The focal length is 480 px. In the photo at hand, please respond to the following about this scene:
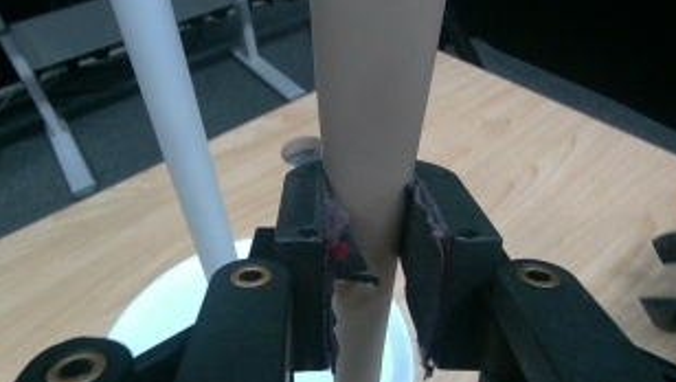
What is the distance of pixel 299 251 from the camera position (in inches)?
2.97

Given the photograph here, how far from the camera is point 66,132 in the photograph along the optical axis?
4.861 feet

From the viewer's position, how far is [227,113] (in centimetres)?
164.9

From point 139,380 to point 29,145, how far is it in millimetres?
1762

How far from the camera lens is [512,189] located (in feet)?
1.405

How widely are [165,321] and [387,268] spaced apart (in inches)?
10.80

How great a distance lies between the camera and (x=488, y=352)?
3.15 inches

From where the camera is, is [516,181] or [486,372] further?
[516,181]

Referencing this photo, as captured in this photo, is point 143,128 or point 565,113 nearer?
point 565,113

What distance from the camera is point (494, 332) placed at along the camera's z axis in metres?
0.077

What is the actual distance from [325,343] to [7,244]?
439mm

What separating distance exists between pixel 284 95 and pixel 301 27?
64.7cm

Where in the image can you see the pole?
[165,97]

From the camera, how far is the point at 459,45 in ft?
5.197

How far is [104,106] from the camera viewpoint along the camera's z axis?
170.9cm

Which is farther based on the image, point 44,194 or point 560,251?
point 44,194

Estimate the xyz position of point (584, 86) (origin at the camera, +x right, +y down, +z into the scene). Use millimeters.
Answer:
(779, -330, 1522)

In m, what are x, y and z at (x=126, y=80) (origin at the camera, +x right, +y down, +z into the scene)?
(-0.816, -0.427, 1.799)
